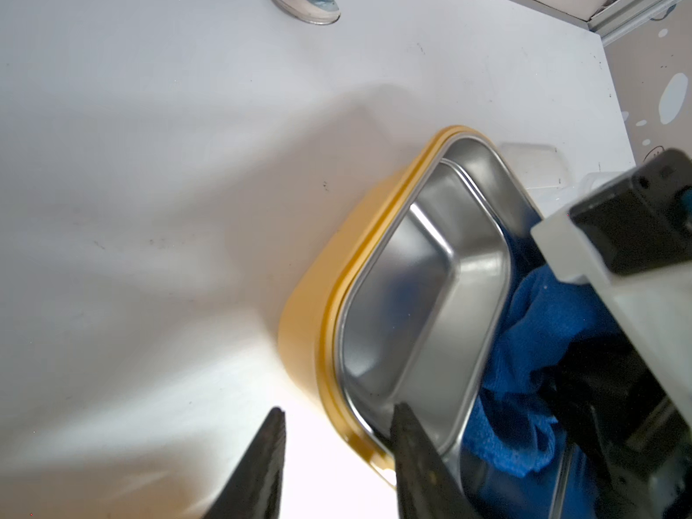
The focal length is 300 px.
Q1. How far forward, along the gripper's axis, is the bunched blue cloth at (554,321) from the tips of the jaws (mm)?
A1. 45

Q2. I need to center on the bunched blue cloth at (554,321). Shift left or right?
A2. right

